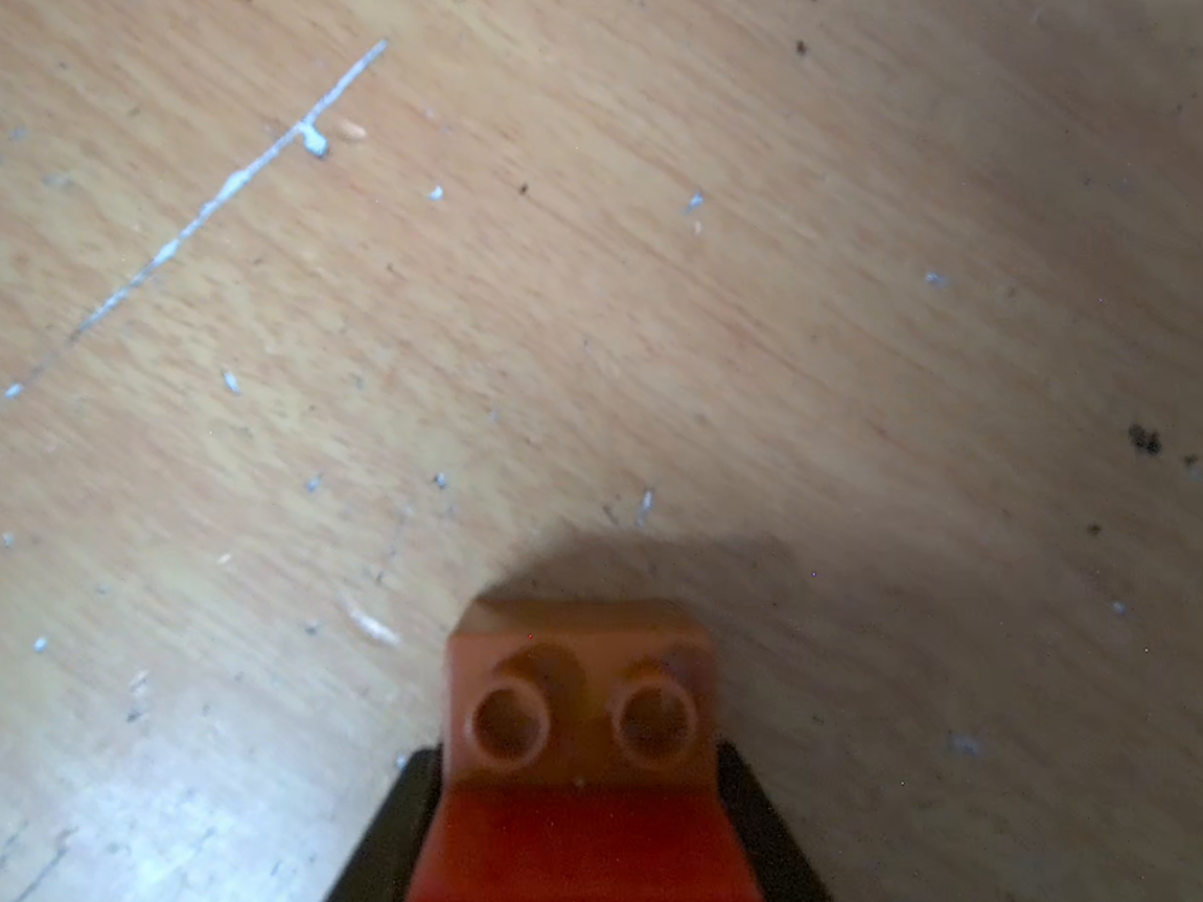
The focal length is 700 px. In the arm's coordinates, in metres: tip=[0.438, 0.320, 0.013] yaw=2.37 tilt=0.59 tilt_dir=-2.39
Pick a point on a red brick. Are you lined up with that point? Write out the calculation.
Red brick: at (583, 894)
Spot straight below the gripper: (559, 785)
Gap right in the picture ≈ 0.001 m
Gap up in the picture ≈ 0.002 m
Picture right, in the arm's axes = (cos(yaw), sin(yaw)) = (cos(2.37), sin(2.37)) = (-0.717, 0.697)
Picture up, in the arm's axes = (-sin(yaw), cos(yaw)) = (-0.697, -0.717)
Move = gap right × picture right + gap up × picture up = 0.001 × (-0.717, 0.697) + 0.002 × (-0.697, -0.717) = (-0.002, -0.001) m
Target = tip + move = (0.438, 0.320) + (-0.002, -0.001) = (0.436, 0.319) m
Length of the move = √((-0.002)² + (-0.001)²) = 0.002 m
Lined up (within 0.02 m)? 0.002 < 0.02, so yes
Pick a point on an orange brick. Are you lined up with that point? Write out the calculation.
Orange brick: at (578, 697)
Spot straight below the gripper: (559, 785)
Gap right in the picture ≈ 0.002 m
Gap up in the picture ≈ 0.014 m
Picture right, in the arm's axes = (cos(yaw), sin(yaw)) = (cos(2.37), sin(2.37)) = (-0.717, 0.697)
Picture up, in the arm's axes = (-sin(yaw), cos(yaw)) = (-0.697, -0.717)
Move = gap right × picture right + gap up × picture up = 0.002 × (-0.717, 0.697) + 0.014 × (-0.697, -0.717) = (-0.011, -0.009) m
Target = tip + move = (0.438, 0.320) + (-0.011, -0.009) = (0.427, 0.311) m
Length of the move = √((-0.011)² + (-0.009)²) = 0.014 m
Lined up (within 0.02 m)? 0.014 < 0.02, so yes
